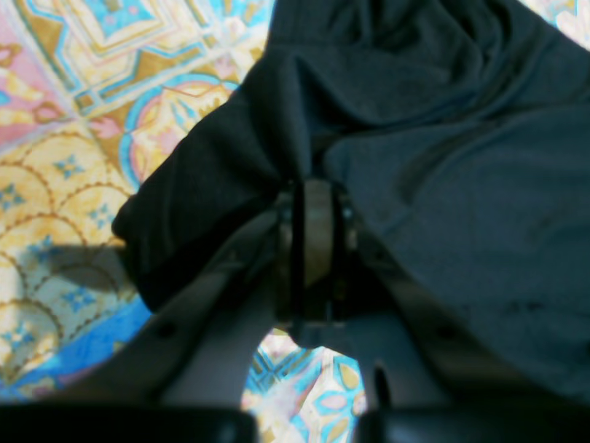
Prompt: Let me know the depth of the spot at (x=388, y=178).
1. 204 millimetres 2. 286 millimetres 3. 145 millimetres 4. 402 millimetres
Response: 1

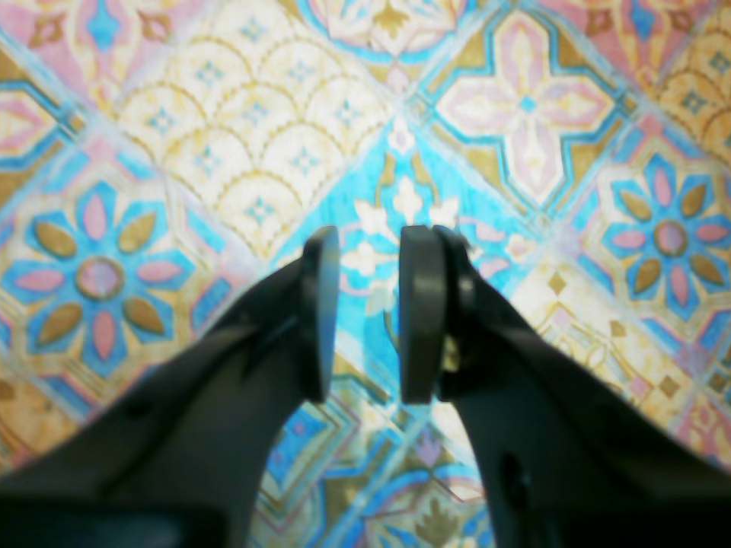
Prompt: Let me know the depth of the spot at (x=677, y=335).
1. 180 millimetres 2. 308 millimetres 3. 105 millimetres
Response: 1

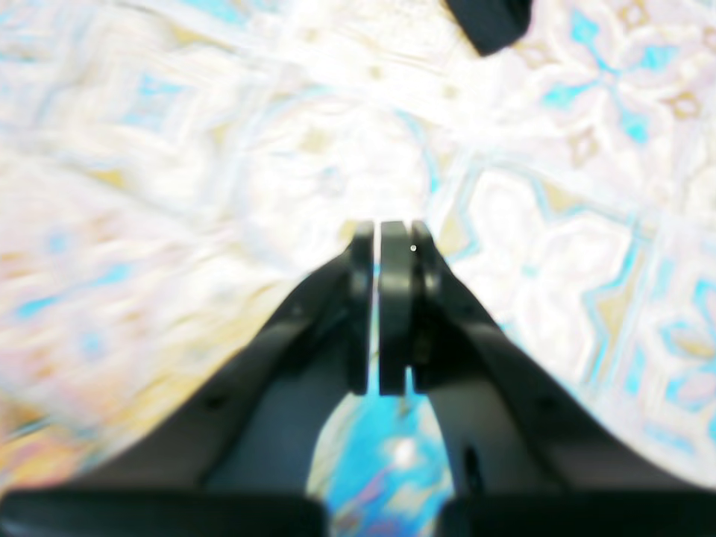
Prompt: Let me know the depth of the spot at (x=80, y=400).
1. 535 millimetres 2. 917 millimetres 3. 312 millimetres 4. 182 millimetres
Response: 4

